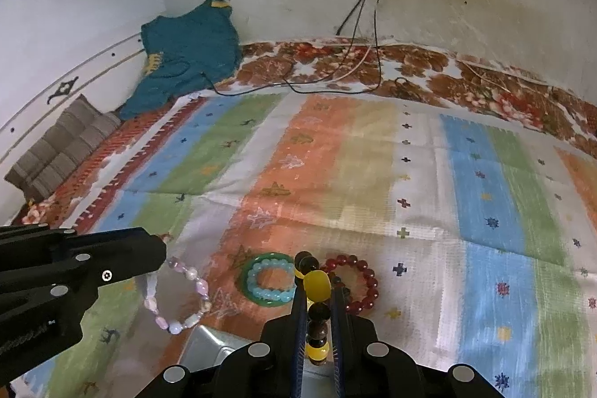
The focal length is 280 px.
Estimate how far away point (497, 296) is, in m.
0.282
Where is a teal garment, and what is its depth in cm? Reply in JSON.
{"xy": [198, 44], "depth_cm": 74.5}
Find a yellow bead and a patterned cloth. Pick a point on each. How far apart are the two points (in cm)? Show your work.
Yellow bead: pixel (317, 284), depth ≈ 12.1 cm
Patterned cloth: pixel (515, 260), depth ≈ 31.0 cm
Difference across the image ≈ 26.8 cm
Depth difference = 31.0 - 12.1 = 18.9 cm
Total distance = √(difference across the image² + depth difference²) = √(26.8² + 18.9²) = 32.8 cm
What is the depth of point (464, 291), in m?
0.289
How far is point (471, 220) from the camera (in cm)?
36.0
